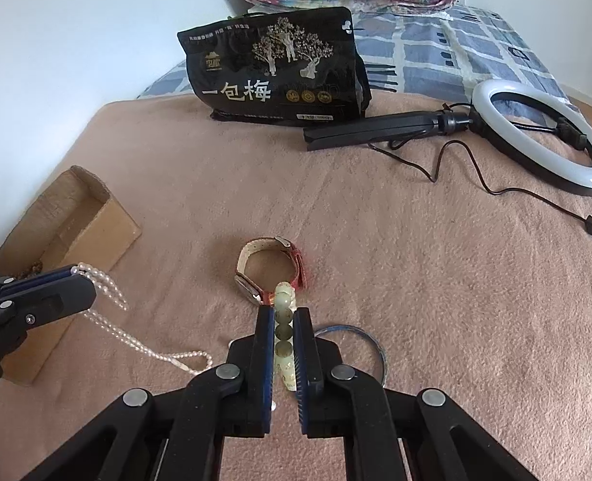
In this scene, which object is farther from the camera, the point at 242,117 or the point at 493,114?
the point at 242,117

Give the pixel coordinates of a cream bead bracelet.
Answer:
(283,301)

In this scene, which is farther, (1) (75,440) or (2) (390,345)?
(2) (390,345)

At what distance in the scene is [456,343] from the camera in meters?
0.192

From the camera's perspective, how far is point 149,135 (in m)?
0.430

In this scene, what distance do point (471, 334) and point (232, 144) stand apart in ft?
1.133

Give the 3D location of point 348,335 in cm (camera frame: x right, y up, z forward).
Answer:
(4.0, -7.1, 21.3)

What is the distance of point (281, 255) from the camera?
0.263 meters

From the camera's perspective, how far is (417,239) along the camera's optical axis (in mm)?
250

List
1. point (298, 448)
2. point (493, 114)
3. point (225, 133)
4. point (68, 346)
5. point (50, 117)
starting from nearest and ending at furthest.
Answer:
point (298, 448) → point (68, 346) → point (493, 114) → point (225, 133) → point (50, 117)

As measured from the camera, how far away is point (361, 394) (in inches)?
2.83

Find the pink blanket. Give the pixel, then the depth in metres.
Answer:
(421, 287), 0.224 metres

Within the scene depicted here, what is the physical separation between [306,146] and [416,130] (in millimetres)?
133

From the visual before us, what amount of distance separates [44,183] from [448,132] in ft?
2.376

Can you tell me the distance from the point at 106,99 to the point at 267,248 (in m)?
0.606

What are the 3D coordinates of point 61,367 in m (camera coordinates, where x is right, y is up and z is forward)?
(-0.248, -0.139, 0.222)

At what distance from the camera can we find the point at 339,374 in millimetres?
79

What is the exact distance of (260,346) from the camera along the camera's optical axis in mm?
90

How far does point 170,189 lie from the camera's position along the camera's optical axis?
1.117 feet
